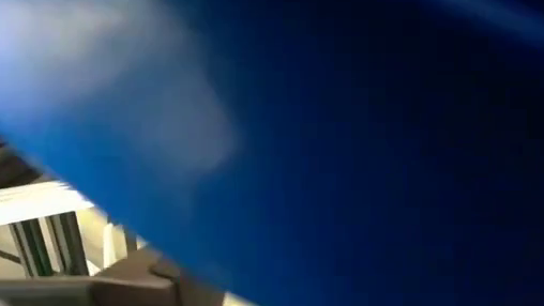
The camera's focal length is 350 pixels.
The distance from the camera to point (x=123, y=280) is 3.9 centimeters.
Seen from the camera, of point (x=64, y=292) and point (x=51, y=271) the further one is point (x=51, y=271).
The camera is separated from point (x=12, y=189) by 28.7 centimeters.
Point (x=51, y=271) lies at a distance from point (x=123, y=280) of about 46.9 centimeters.
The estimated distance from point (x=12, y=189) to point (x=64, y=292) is 31.9 centimeters.
